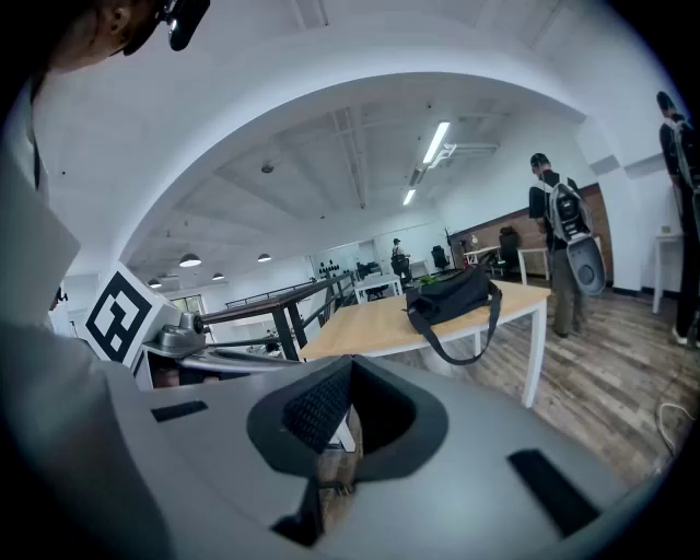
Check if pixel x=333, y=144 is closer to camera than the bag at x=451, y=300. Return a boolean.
False
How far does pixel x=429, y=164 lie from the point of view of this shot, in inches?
113.2 inches.
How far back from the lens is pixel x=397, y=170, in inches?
155.1 inches.
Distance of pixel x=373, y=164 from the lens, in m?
3.590 meters.
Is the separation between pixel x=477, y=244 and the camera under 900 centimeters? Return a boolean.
True
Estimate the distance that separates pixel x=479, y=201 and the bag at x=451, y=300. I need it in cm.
417.5 centimeters.
